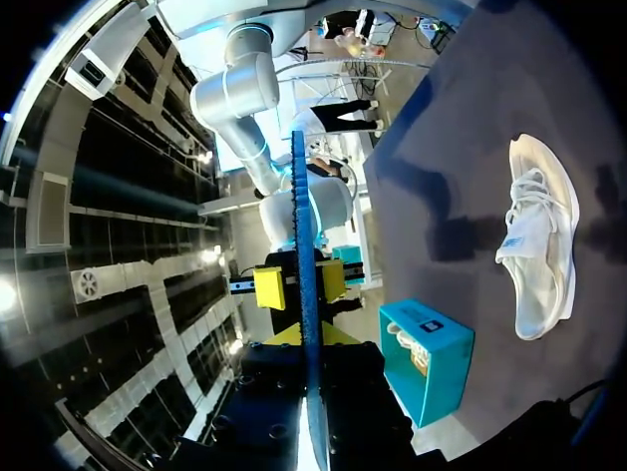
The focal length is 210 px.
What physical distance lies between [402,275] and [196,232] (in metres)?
6.892

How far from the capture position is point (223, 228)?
7319mm

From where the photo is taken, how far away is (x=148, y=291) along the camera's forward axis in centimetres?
385.4

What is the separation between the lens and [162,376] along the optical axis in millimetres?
3396

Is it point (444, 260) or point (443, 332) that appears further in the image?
point (444, 260)

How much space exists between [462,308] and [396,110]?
2.020 m

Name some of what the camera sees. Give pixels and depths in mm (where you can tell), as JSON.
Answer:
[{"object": "insole", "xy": [304, 237], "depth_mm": 100}, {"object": "shoe", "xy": [540, 237]}]

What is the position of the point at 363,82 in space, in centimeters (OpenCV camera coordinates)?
(67.8, -210.7, 227.8)

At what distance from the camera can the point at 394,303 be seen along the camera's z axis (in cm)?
70.1

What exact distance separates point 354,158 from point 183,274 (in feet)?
18.186

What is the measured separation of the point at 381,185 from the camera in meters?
0.860

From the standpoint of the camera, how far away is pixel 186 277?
5.451 m

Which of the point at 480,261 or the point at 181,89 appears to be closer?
the point at 480,261

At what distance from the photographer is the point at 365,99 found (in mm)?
2402

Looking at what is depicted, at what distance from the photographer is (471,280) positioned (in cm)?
38.0

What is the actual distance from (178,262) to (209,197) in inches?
111.48

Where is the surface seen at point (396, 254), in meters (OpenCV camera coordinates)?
(0.340, 0.079, 0.819)

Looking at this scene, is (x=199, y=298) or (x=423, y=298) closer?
(x=423, y=298)
